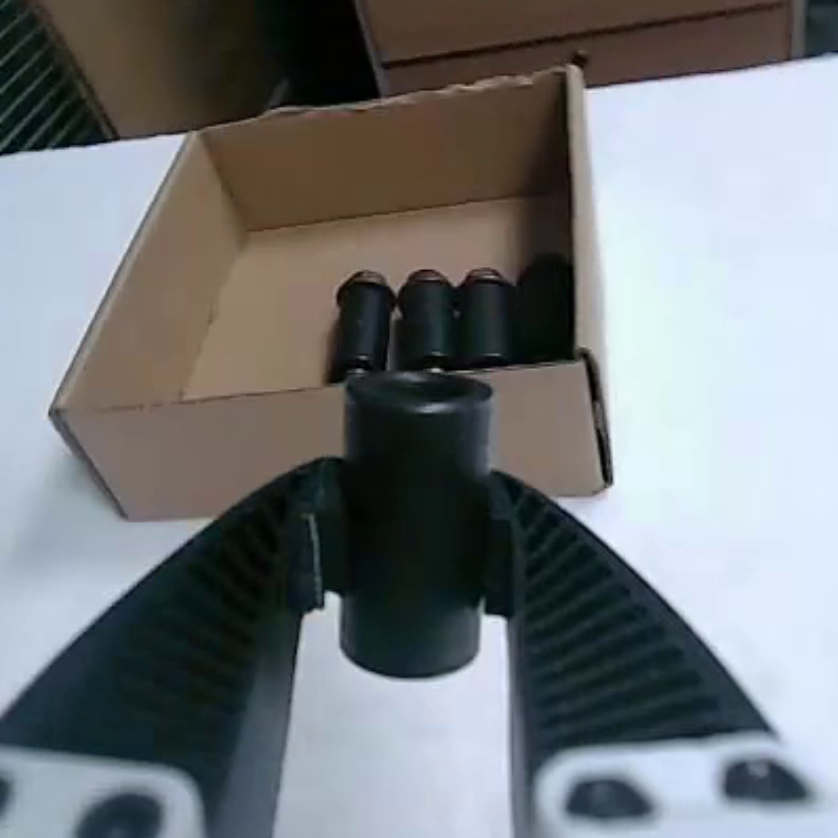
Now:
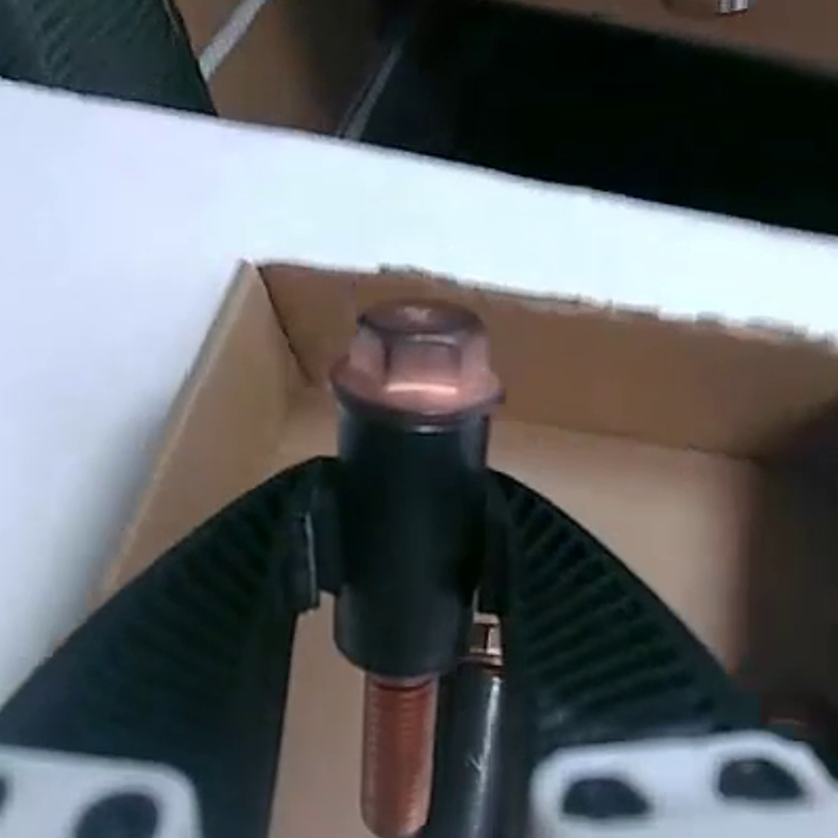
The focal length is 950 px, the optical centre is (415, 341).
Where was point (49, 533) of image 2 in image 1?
[75, 319]
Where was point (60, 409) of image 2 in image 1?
[73, 265]
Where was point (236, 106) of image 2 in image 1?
hidden
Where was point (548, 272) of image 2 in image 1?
hidden
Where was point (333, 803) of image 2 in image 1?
[269, 372]
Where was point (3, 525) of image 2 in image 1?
[44, 323]
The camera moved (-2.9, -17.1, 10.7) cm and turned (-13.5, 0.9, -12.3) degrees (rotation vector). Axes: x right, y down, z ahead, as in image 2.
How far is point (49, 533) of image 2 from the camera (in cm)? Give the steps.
Same point in image 1: (75, 319)
Lens distortion: small
Without the rotation = (75, 319) rotated by (13.5, -0.9, 12.3) degrees = (81, 12)
Parallax in y = 12 - 533 = -521 px
Pixels from centre = 12 - 341 = -329 px
Depth = (focal length * move down - pixels from centre * move ahead) / parallax = (950 * (-17.1) - (-329) * 10.7) / (-521) = (-16245 - (-3520.3)) / (-521) = -12724.7 / (-521) = 24.4 cm
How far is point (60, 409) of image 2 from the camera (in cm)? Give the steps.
Same point in image 1: (73, 265)
Lens distortion: small
Without the rotation = (73, 265) rotated by (13.5, -0.9, 12.3) degrees = (86, -48)
Parallax in y = -48 - 409 = -457 px
Pixels from centre = -48 - 341 = -389 px
Depth = (focal length * move down - pixels from centre * move ahead) / parallax = (950 * (-17.1) - (-389) * 10.7) / (-457) = (-16245 - (-4162.3)) / (-457) = -12082.7 / (-457) = 26.4 cm
